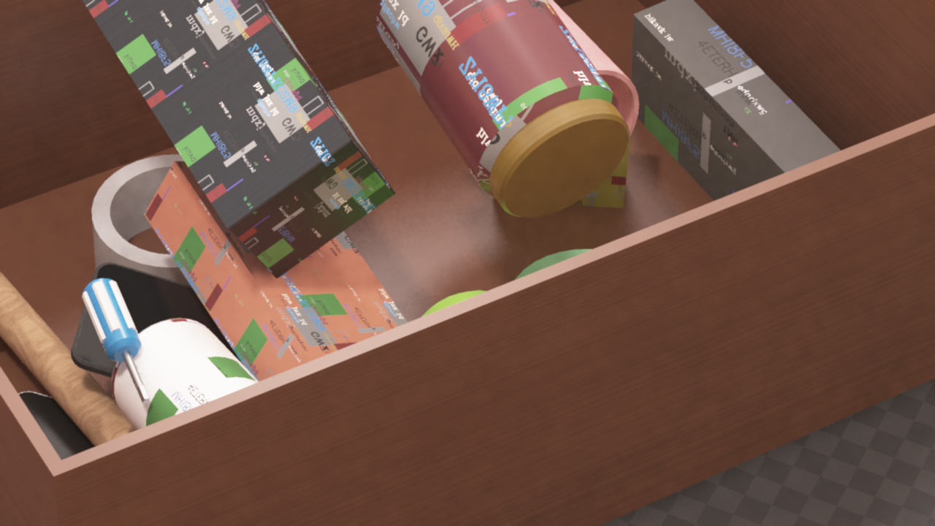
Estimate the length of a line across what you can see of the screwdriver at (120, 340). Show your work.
True size ≈ 2.0 cm
Endpoints: (103, 348), (137, 334)
Size in pixels = sqrt((137 - 103)^2 + (348 - 334)^2) = 37 px
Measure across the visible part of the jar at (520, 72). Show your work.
True size ≈ 8.7 cm
Endpoints: (440, 126), (573, 38)
Size in pixels = sqrt((573 - 440)^2 + (126 - 38)^2) = 159 px
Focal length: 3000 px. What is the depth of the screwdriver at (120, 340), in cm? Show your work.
Distance = focal length * true size / size in pixels = 3000 * 2.0 / 37 = 162.2 cm
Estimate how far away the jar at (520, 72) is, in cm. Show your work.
Distance = focal length * true size / size in pixels = 3000 * 8.7 / 159 = 164.2 cm
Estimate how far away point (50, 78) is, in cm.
180.5
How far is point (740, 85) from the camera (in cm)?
183.3
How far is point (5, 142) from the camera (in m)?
1.819
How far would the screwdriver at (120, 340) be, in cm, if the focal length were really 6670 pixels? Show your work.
Distance = focal length * true size / size in pixels = 6670 * 2.0 / 37 = 360.5 cm
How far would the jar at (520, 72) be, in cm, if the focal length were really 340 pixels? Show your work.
Distance = focal length * true size / size in pixels = 340 * 8.7 / 159 = 18.6 cm
